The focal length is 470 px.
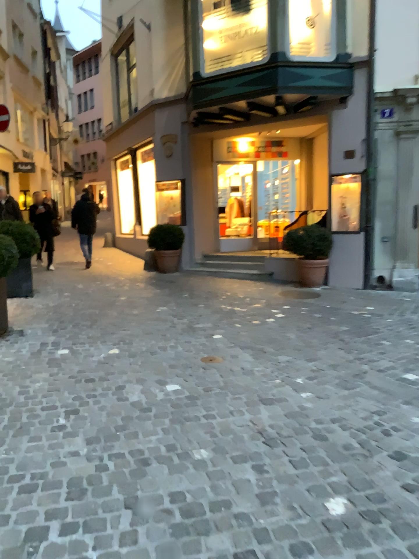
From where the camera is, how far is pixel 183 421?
2863 millimetres

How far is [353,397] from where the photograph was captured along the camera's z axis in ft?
10.6

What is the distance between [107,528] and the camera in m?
1.90

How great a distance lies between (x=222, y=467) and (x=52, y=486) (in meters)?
0.82

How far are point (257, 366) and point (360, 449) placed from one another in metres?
1.43

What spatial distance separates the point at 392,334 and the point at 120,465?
339cm

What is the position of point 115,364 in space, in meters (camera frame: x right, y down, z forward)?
(-0.78, 0.77, 3.90)

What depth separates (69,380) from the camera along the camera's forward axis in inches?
140

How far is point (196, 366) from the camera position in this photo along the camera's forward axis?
3879mm

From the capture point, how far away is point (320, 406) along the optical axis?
10.1 ft

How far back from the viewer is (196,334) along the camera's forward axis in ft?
16.0

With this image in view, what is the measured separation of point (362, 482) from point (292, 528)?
513mm

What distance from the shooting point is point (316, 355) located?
4.16m

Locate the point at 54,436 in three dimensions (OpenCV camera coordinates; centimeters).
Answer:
(-88, 93, 266)

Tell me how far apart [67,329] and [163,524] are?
3.36 m

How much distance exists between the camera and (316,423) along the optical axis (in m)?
2.83

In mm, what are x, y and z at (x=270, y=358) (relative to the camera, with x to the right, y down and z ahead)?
(548, 748, 4113)
